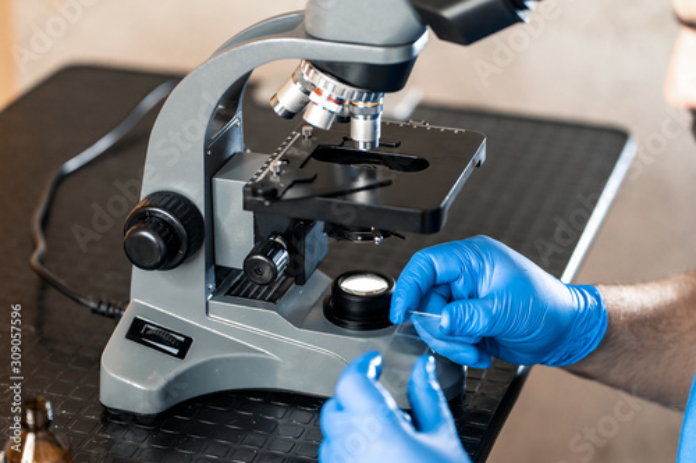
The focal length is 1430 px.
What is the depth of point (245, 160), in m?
0.85
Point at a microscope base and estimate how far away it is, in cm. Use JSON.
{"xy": [248, 352], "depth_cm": 85.0}
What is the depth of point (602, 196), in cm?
110.9
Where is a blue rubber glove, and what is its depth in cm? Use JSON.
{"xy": [497, 306], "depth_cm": 85.1}
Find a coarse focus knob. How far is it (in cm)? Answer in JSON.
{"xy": [163, 231], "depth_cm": 81.4}
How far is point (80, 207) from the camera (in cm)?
107.3
